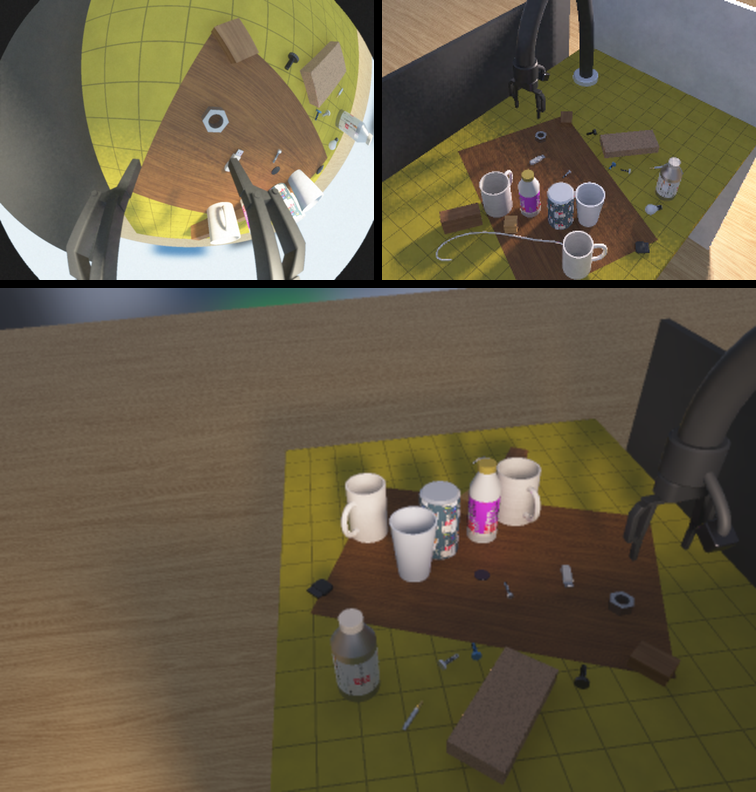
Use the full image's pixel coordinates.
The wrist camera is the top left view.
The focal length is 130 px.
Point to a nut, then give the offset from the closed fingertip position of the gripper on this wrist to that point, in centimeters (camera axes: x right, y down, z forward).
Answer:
(218, 125), offset (4.6, -4.1, 7.5)

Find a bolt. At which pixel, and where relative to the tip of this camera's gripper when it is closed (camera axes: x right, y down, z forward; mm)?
(292, 59), offset (162, -142, 13)

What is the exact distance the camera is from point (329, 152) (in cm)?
23.0

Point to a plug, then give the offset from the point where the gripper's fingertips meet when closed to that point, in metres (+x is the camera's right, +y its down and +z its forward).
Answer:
(234, 155), offset (0.084, 0.007, 0.104)

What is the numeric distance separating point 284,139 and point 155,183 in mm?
282

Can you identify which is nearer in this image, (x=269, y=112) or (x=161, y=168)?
(x=269, y=112)

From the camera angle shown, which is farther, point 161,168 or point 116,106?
point 161,168

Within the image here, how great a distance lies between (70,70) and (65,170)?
0.242m

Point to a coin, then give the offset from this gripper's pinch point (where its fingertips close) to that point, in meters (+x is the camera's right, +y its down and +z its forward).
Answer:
[275,170], offset (0.210, 0.052, 0.139)

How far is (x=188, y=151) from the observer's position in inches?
8.26

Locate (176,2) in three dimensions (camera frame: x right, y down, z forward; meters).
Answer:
(-0.013, -0.180, 0.094)

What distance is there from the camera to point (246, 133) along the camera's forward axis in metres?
0.193

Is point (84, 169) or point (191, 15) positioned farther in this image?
point (84, 169)

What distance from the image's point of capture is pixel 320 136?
198mm

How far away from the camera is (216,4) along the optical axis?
95 mm

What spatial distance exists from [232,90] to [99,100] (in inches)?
7.95

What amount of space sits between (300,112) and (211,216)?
313 mm

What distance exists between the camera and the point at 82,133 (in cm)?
27.1

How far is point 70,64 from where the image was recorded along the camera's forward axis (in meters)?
0.167

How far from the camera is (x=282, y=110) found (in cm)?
17.1

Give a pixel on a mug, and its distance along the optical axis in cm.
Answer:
(220,223), 24.6 cm

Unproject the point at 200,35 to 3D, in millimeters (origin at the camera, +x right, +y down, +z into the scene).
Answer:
(17, -133, 122)

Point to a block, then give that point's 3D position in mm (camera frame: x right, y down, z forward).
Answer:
(235, 40), at (56, -116, 107)
